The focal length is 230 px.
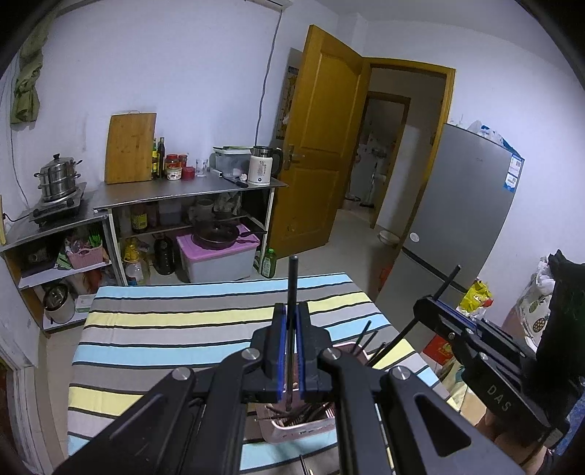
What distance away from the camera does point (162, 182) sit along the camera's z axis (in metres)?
1.139

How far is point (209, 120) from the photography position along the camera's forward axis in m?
1.292

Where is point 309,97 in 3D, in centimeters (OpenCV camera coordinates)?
(14.1, -107.4, 130.1)

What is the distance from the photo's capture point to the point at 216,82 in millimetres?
1154

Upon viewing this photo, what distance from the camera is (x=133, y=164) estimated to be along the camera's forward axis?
3.462 feet

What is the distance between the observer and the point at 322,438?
0.887 ft

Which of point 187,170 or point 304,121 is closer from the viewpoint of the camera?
point 187,170

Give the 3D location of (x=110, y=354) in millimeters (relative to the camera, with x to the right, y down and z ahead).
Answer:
(-343, 199, 294)

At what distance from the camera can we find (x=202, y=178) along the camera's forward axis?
132.3 cm

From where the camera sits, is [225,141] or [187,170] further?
[225,141]

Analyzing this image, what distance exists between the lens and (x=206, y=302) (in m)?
0.500

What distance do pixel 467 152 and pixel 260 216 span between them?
141.3cm

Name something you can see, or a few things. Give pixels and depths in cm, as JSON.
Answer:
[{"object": "steel shelf", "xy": [190, 190], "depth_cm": 109.0}, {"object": "yellow door", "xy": [318, 146], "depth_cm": 160.2}, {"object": "striped tablecloth", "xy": [176, 329], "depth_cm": 40.5}, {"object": "pink holder", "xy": [304, 428], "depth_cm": 22.4}]

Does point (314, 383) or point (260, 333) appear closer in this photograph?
point (314, 383)

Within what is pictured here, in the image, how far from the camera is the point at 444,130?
822mm

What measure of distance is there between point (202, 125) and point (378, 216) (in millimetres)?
2601

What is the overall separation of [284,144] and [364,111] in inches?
90.47

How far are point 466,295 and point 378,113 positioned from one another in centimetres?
306.0
